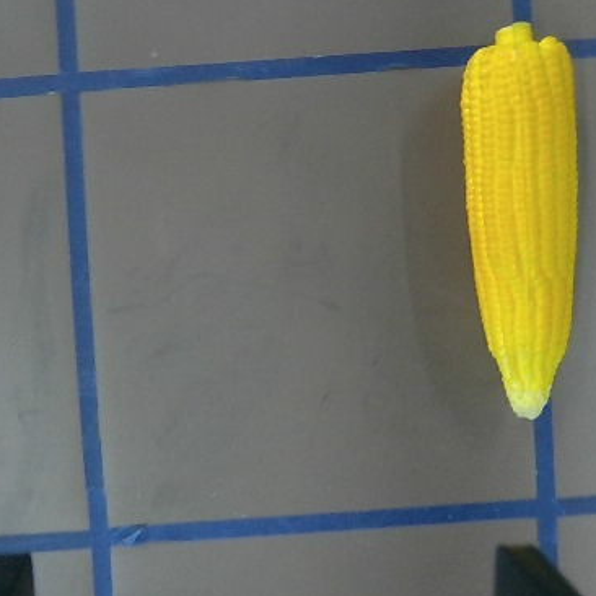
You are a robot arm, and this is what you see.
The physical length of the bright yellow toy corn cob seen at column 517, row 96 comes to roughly 0.189 m.
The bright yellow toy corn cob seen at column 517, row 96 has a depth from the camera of 0.345 m.
